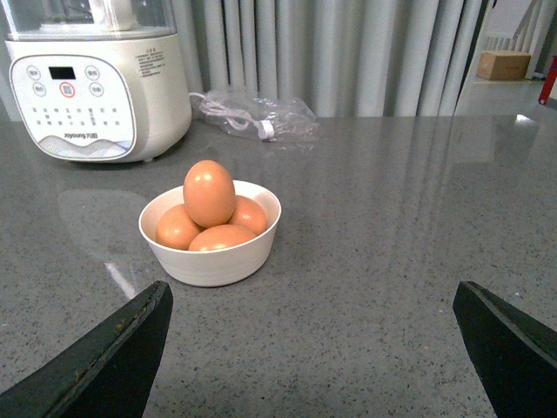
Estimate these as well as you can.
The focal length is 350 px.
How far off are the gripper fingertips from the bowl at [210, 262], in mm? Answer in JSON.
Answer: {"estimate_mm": 159}
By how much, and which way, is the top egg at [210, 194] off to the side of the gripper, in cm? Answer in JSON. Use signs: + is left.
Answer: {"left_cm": 6.2}
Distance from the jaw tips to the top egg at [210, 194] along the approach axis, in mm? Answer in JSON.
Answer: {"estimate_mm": 163}
